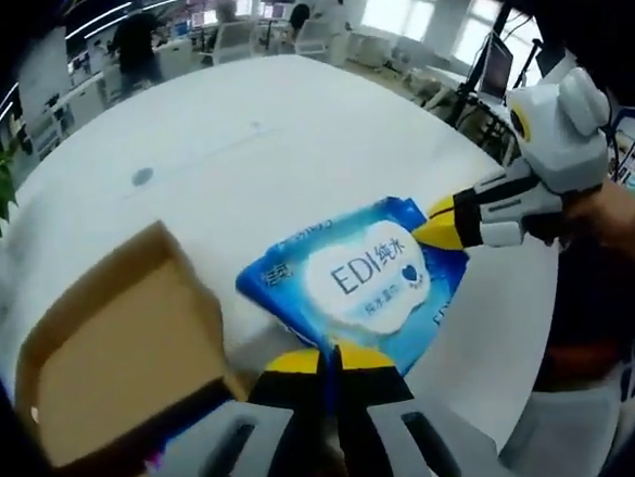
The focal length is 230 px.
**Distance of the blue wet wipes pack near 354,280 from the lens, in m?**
Looks like 0.142 m.

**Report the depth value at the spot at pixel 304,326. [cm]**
11.9 cm from the camera.

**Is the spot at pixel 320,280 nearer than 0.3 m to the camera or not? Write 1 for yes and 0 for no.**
1

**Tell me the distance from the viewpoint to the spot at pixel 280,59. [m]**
The spot at pixel 280,59 sits about 0.695 m away.

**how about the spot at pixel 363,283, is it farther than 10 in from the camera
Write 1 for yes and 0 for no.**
0

